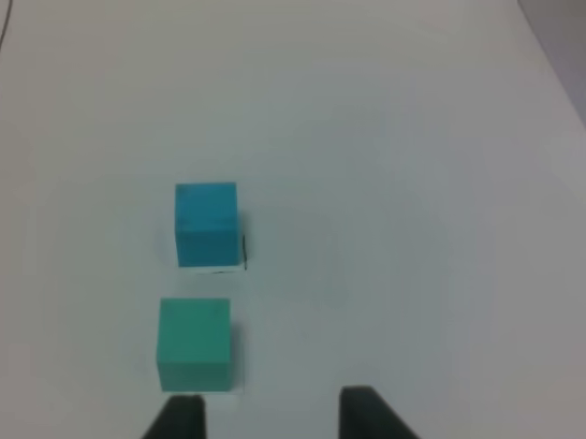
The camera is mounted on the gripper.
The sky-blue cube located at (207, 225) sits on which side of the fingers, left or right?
Left.

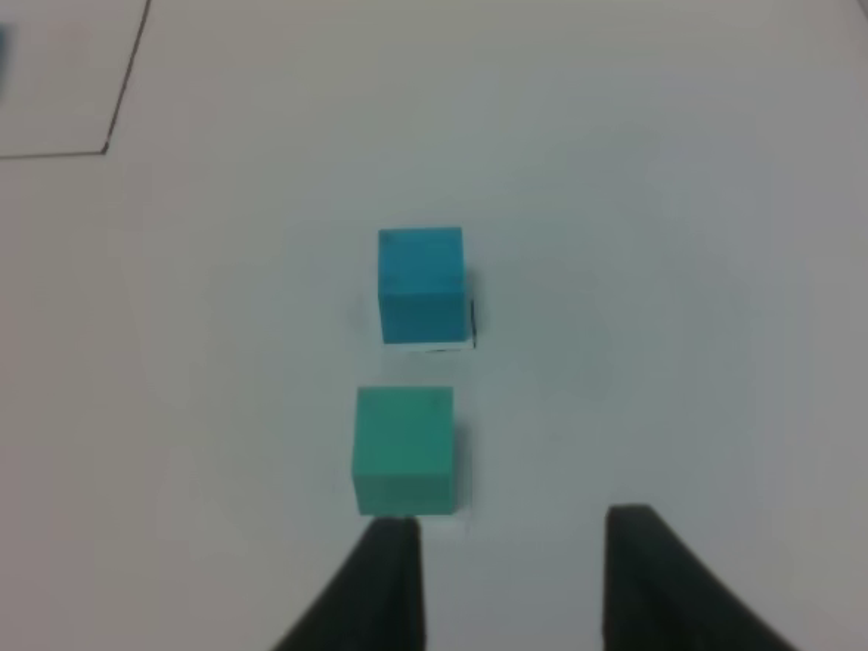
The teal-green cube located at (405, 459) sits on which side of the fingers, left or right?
Left.

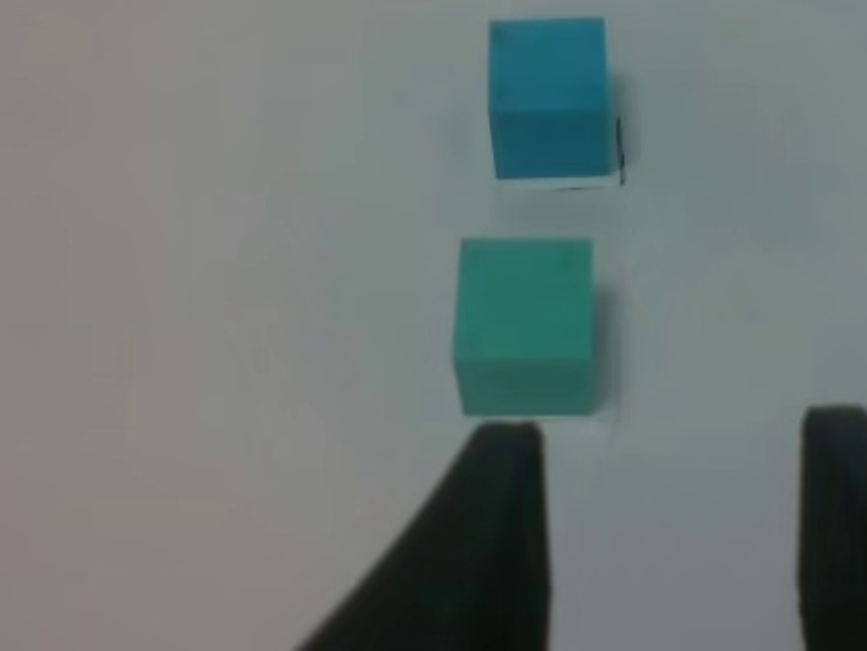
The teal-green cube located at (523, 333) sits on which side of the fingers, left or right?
Left.

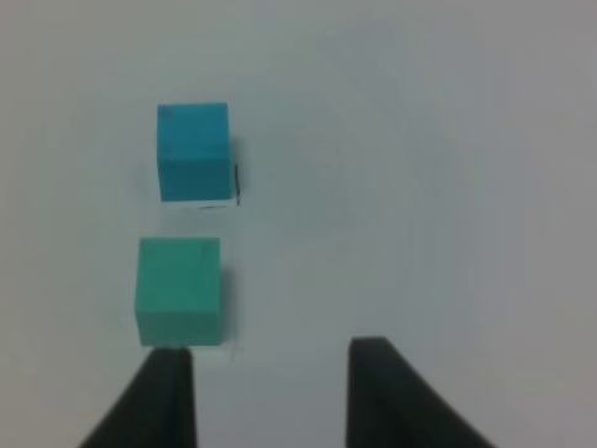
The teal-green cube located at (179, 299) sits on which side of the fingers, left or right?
Left.

